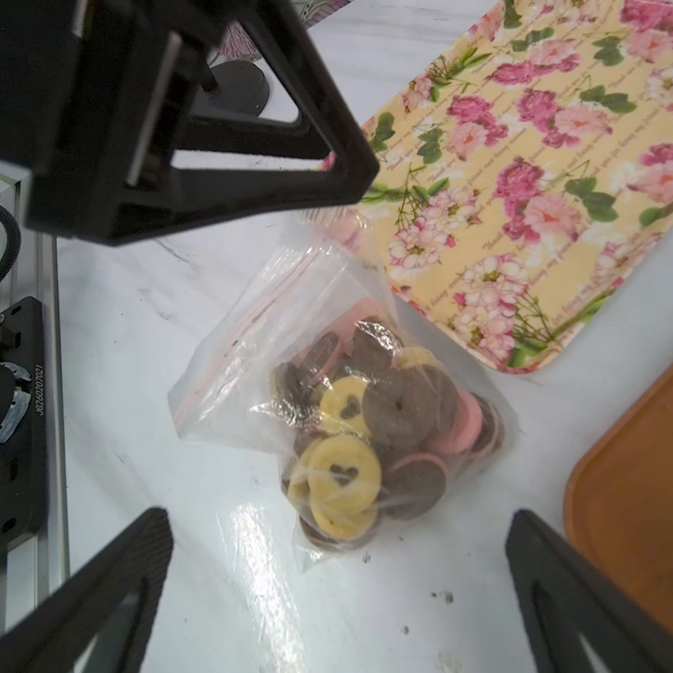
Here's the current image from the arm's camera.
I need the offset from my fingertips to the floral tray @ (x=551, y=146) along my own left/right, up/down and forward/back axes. Right 14.4 centimeters; up 7.3 centimeters; forward 22.2 centimeters.
